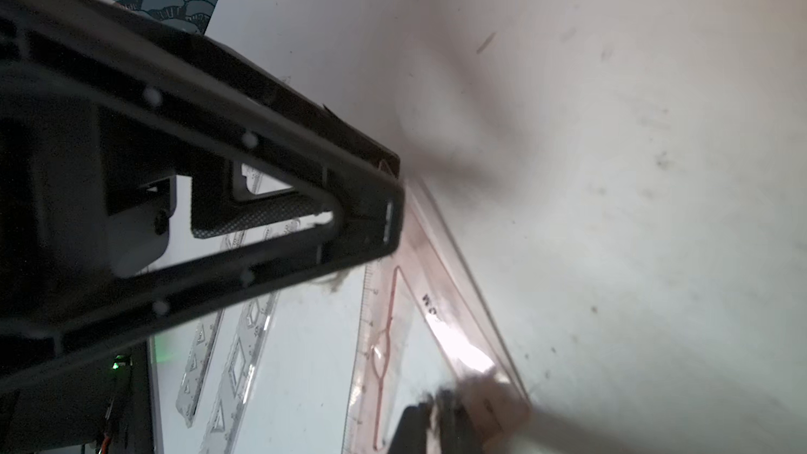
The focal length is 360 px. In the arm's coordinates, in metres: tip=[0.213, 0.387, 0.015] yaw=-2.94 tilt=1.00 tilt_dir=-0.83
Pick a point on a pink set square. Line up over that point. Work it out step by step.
Pink set square: at (432, 309)
Where the gripper would land: (453, 418)
Gap right in the picture: about -0.008 m
Gap up in the picture: about 0.028 m
Picture right, in the arm's axes = (cos(yaw), sin(yaw)) = (cos(-2.94), sin(-2.94)) = (-0.980, -0.200)
Picture up, in the arm's axes = (-sin(yaw), cos(yaw)) = (0.200, -0.980)
Move = gap right * picture right + gap up * picture up = -0.008 * (-0.980, -0.200) + 0.028 * (0.200, -0.980) = (0.013, -0.026) m
Goal = tip + move = (0.213, 0.387) + (0.013, -0.026) = (0.226, 0.361) m
Length of the move = sqrt(0.013^2 + (-0.026)^2) = 0.029 m
Lined up before moving (within 0.02 m)? 0.029 >= 0.02, so no
